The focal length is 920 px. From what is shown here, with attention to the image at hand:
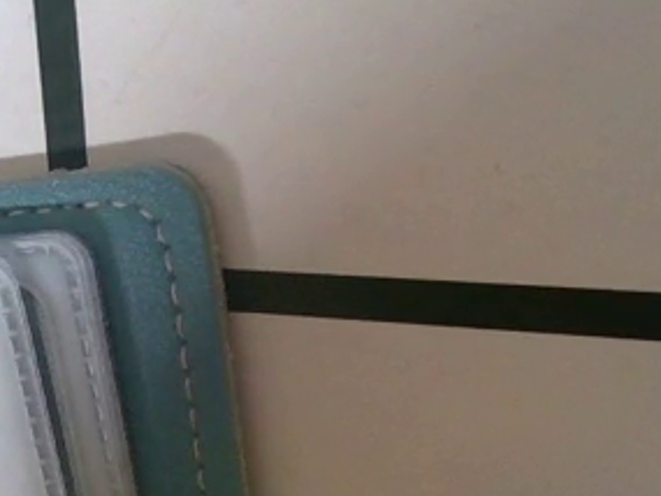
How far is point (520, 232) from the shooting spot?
0.076m

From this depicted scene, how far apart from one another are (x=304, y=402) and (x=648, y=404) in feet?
0.092

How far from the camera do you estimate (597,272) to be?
0.076 metres

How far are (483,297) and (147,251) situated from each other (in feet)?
0.092

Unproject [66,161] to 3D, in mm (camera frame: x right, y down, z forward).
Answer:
(-24, -8, 81)

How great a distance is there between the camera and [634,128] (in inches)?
2.86

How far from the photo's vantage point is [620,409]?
3.08 inches

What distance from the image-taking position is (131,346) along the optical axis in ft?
0.262

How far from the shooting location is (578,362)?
78 mm

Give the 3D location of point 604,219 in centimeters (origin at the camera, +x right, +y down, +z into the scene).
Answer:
(2.0, -0.2, 7.5)

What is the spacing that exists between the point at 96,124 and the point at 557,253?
40mm

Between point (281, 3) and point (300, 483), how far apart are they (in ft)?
0.139

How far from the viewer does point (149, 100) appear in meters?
0.079

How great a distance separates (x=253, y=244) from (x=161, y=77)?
16 mm

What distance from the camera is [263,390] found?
8.4 cm

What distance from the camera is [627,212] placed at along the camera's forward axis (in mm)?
74

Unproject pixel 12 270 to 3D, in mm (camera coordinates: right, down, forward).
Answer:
(-28, 2, 78)
